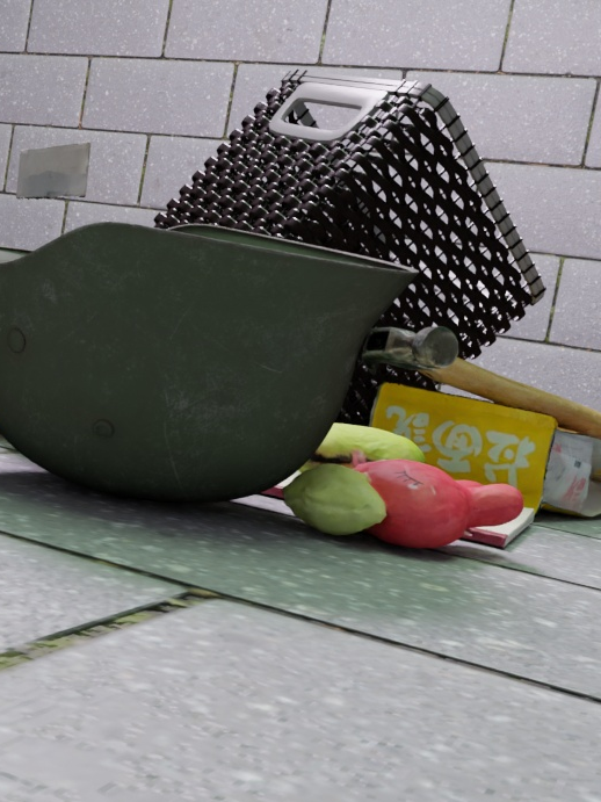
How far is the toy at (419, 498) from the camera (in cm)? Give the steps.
Edges: (291, 480), (515, 519)
True size ≈ 12.7 cm
Apparent size = √((515 - 291)² + (519 - 480)²) = 227 px
Focal length ≈ 1060 px
Depth = focal length × true size / apparent size = 1060 × 12.7 / 227 = 59.3 cm
